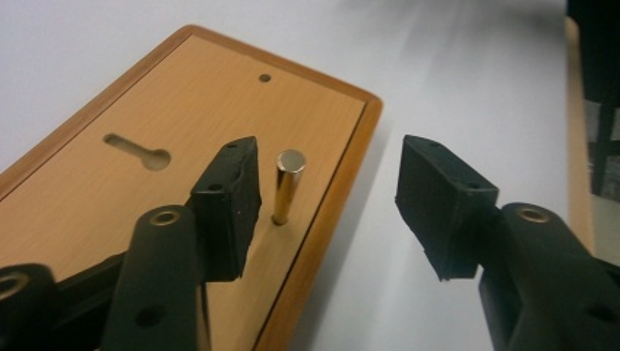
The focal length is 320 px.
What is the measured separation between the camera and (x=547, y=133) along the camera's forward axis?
0.210 meters

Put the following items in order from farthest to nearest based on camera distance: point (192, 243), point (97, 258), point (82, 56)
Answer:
1. point (82, 56)
2. point (97, 258)
3. point (192, 243)

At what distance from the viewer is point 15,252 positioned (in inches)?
4.95

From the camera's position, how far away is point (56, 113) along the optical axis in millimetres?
165

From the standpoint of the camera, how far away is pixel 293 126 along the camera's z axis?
0.183 metres

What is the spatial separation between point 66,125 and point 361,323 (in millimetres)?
173

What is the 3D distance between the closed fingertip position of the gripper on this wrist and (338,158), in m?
0.068

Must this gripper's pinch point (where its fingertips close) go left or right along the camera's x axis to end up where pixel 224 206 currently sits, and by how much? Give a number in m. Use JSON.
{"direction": "left", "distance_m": 0.026}

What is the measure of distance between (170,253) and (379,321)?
3.84 inches

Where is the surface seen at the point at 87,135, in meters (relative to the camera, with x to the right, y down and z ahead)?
(-0.114, -0.021, 0.160)

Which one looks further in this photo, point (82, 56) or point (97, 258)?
point (82, 56)

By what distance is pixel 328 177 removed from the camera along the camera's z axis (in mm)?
166

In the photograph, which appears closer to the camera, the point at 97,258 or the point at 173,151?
the point at 97,258

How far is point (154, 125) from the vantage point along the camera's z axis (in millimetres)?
170

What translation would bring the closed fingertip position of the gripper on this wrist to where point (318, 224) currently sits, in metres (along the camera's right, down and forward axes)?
(-0.001, 0.028, 0.043)

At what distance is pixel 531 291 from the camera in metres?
0.061

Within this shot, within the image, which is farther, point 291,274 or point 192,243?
point 291,274

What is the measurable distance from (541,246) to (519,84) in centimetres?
21.8

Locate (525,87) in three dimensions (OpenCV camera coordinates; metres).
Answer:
(0.162, -0.067, 0.236)

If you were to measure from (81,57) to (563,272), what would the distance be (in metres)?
0.246

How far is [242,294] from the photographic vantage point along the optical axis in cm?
12.9

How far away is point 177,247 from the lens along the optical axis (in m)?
0.063

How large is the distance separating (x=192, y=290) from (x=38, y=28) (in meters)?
0.239

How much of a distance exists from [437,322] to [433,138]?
0.106 m

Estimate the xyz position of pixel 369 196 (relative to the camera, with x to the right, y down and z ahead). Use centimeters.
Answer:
(3.0, 1.1, 16.3)

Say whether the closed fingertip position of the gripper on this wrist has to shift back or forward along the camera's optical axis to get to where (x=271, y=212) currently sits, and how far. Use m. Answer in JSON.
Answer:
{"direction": "forward", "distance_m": 0.043}

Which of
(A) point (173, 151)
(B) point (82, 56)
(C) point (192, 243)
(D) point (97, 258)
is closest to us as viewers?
(C) point (192, 243)
